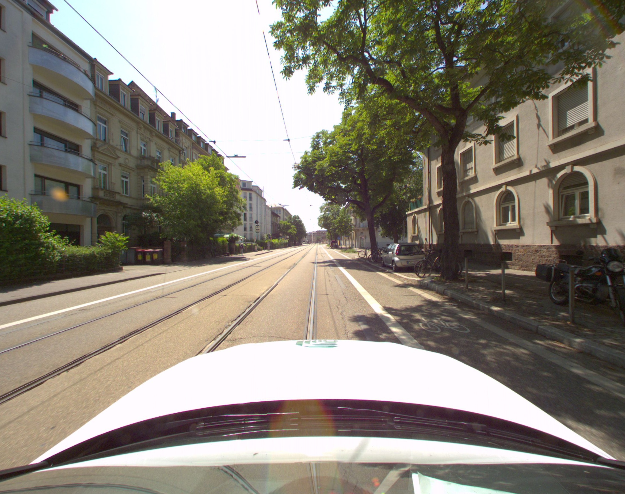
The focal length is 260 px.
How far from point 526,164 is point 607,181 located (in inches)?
133

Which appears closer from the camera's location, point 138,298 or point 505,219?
point 138,298

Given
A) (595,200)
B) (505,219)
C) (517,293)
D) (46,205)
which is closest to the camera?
(517,293)

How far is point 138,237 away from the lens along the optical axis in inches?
947

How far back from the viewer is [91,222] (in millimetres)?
19553

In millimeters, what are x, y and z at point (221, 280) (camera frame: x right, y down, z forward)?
(-3565, 1308, 10222)

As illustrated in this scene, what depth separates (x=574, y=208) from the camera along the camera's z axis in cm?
907

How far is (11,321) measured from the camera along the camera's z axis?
17.1 ft

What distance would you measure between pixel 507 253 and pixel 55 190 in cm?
2717

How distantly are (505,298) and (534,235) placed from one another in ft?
21.1

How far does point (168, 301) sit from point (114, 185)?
21.2 meters

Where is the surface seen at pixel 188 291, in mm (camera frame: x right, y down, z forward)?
(-3814, 1346, 8021)

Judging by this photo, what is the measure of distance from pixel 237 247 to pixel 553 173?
33.3 meters

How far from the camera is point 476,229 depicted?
14.3 meters

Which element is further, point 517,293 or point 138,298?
point 138,298

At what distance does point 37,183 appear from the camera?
16.1 metres

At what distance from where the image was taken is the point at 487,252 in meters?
13.5

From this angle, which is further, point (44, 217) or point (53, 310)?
point (44, 217)

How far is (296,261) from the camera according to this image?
65.3 ft

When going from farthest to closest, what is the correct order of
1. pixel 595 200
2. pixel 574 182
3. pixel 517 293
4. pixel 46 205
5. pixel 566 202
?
pixel 46 205 → pixel 566 202 → pixel 574 182 → pixel 595 200 → pixel 517 293

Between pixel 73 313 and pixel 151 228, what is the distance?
959 inches

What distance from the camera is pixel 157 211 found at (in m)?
24.0

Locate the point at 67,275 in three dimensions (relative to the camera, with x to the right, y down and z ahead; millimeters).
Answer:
(-11108, 1268, 11812)
